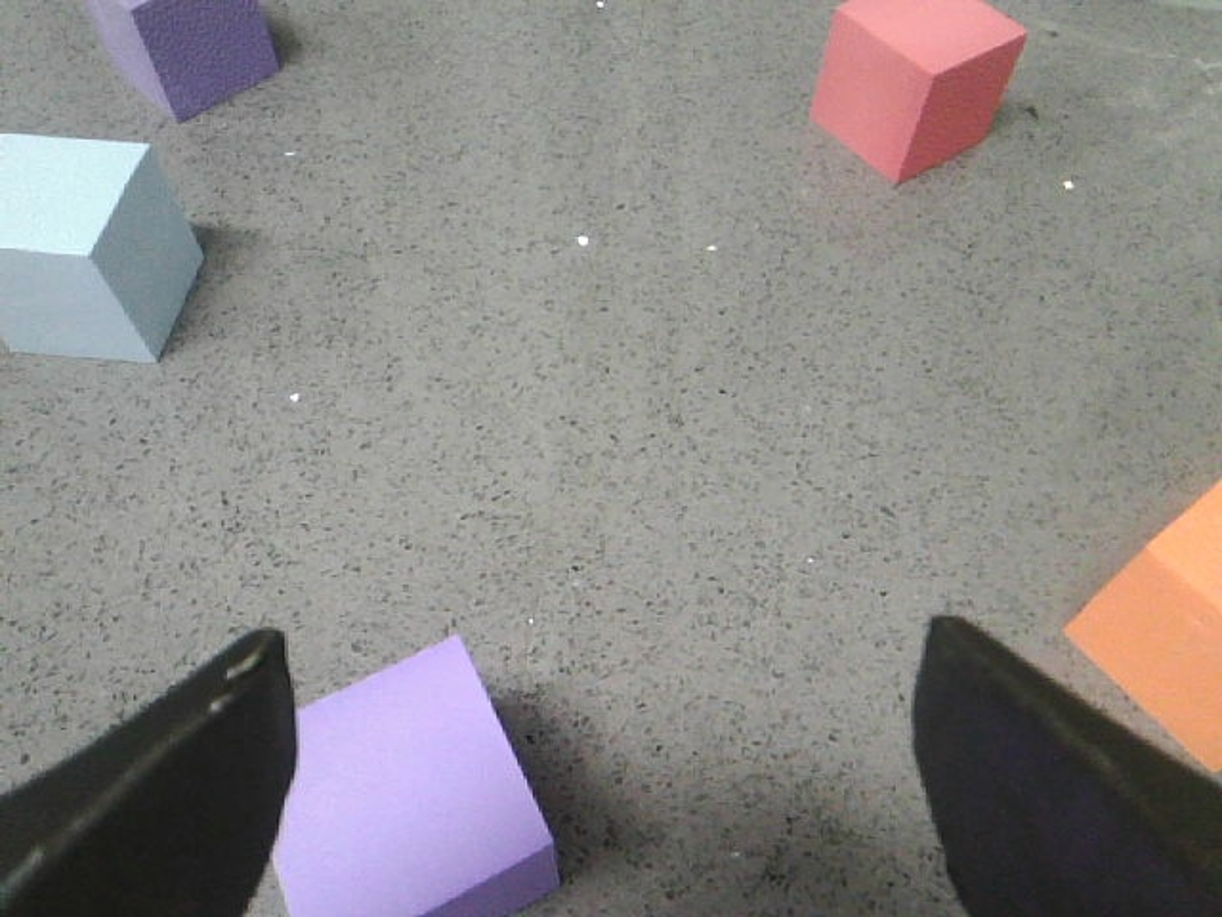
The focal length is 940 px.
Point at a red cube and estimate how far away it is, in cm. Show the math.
Location: (913, 77)
Endpoints: (827, 46), (994, 113)
Span in pixels = √((994 − 827)² + (113 − 46)²) = 180 px
Actual span ≈ 8.6 cm
Depth = focal length × actual span ÷ span in pixels = 940 × 8.6 ÷ 180 = 44.9 cm
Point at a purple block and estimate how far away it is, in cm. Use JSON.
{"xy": [413, 820], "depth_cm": 22.8}
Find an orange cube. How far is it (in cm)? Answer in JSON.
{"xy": [1152, 629], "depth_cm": 28.7}
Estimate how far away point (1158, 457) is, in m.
0.366
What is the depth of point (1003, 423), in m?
0.373
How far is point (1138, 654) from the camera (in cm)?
29.8
